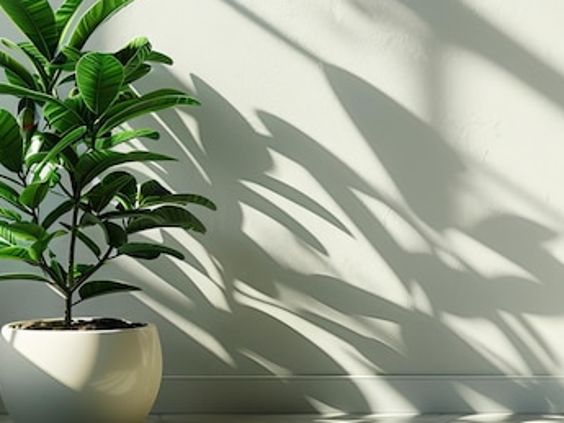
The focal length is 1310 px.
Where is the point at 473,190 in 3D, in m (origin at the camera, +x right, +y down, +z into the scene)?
(0.53, -0.06, 3.64)

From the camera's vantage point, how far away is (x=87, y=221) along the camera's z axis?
323 centimetres

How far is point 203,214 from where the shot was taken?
3.65 metres

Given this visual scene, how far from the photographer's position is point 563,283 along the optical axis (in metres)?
3.63

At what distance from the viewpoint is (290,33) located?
3.64 metres

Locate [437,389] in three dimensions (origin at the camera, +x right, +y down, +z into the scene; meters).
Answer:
(0.43, 0.50, 3.64)

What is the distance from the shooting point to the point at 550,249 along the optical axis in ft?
11.9

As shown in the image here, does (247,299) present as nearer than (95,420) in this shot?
No

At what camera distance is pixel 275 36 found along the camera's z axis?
11.9ft

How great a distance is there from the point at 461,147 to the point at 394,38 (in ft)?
1.17

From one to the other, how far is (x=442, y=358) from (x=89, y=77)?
4.26 feet

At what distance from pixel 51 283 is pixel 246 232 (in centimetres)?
62

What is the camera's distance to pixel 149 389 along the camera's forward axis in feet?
10.4

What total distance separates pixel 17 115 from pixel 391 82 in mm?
1014

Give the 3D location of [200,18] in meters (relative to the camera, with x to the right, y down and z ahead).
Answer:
(-0.22, -0.53, 3.64)

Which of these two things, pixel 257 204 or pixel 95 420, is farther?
pixel 257 204

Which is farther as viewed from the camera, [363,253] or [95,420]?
[363,253]

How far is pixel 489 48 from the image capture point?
363 centimetres

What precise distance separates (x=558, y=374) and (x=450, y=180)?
2.04 ft

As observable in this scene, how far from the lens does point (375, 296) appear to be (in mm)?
3657

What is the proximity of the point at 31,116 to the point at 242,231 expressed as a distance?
0.71m
